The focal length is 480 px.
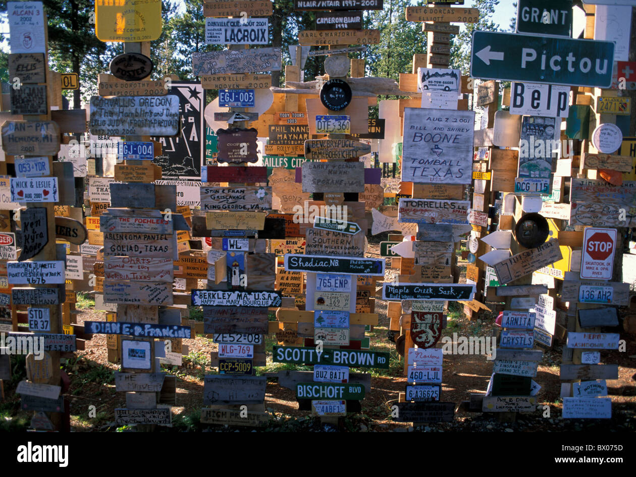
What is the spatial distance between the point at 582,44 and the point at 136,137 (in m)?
4.18

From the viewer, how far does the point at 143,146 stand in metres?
4.40

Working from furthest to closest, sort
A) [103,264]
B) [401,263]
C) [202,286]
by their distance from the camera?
[202,286]
[401,263]
[103,264]

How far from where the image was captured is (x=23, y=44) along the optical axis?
4.29m

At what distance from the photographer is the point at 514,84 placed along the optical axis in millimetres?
4473

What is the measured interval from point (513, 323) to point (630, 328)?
4.96ft

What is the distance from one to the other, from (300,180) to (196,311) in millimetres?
4815

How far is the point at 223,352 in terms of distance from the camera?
184 inches

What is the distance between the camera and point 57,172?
455 cm

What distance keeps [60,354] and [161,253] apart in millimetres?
1570

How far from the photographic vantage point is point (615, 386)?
586 cm

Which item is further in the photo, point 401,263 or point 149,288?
point 401,263

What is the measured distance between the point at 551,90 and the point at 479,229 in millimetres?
4484

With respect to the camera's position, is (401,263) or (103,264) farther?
(401,263)

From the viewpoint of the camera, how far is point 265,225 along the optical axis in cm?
462

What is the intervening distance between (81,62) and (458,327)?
16.0 m

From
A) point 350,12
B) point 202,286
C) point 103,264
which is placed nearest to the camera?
point 350,12

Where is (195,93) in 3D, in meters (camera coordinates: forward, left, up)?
(7.43, 1.88, 2.24)

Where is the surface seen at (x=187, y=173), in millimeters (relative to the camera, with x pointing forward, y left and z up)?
(7728, 2098, 1035)

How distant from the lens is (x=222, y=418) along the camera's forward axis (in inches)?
183

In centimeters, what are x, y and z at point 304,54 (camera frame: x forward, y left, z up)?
(691, 19, 264)

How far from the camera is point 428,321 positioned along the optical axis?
4.73m

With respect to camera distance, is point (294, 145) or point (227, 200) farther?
point (294, 145)
